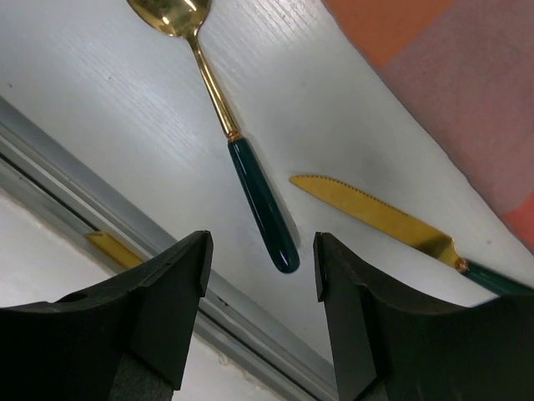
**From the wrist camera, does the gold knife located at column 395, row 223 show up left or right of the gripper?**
right

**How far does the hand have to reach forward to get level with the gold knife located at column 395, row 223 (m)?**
approximately 0.030 metres

